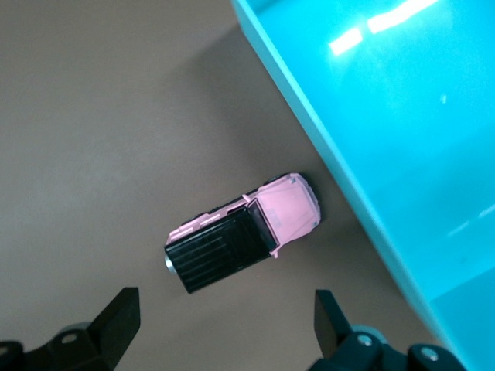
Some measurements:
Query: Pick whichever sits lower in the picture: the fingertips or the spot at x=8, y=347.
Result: The spot at x=8, y=347.
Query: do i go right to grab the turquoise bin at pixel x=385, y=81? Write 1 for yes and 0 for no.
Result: 1
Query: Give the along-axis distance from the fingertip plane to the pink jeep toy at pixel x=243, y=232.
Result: 0.056 metres.
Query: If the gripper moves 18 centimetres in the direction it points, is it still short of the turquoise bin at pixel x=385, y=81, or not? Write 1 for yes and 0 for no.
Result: 0
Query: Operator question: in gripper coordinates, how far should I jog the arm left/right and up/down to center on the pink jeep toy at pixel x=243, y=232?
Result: 0.007 metres right / 0.020 metres up.
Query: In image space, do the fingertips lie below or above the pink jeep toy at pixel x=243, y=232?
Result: Below.
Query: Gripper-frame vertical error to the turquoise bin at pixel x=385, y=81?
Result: 0.137 metres up.
